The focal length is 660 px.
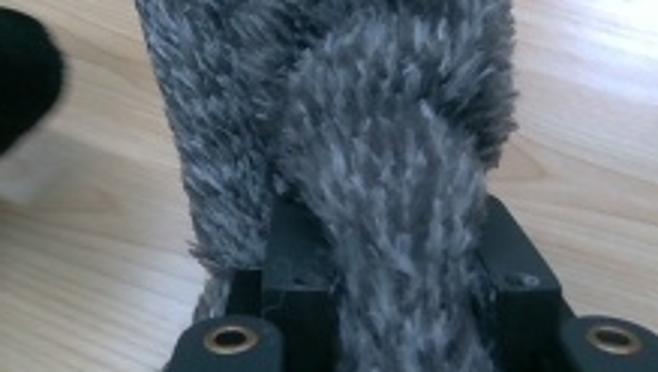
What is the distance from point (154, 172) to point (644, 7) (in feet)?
0.630

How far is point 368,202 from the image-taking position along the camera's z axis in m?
0.079

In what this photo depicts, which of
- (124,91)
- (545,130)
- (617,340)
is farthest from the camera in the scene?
(124,91)

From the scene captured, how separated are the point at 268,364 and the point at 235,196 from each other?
0.178 feet

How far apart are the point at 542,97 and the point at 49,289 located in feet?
0.574

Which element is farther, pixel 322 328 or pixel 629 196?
pixel 629 196

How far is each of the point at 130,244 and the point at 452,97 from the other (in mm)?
150

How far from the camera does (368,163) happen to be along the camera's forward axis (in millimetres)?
81

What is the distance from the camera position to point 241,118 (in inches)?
4.49

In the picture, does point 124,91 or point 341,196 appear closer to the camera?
point 341,196

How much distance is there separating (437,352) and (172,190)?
0.528 ft

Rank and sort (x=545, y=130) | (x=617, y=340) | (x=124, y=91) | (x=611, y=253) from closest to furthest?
(x=617, y=340) < (x=611, y=253) < (x=545, y=130) < (x=124, y=91)

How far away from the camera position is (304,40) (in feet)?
0.303

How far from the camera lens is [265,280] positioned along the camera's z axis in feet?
0.255

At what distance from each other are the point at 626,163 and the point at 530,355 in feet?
0.516

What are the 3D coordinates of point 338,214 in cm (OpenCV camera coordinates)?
(0.1, 0.4, 8.0)

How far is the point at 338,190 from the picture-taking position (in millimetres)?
81

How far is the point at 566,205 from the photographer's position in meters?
0.205

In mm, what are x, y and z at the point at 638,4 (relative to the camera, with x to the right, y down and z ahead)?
(118, -69, 250)

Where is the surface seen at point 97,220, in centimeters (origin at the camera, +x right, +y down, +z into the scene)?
(-7.6, 1.1, 21.4)

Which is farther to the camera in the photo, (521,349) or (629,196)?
(629,196)

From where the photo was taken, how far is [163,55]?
0.383 ft

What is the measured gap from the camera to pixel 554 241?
0.650ft
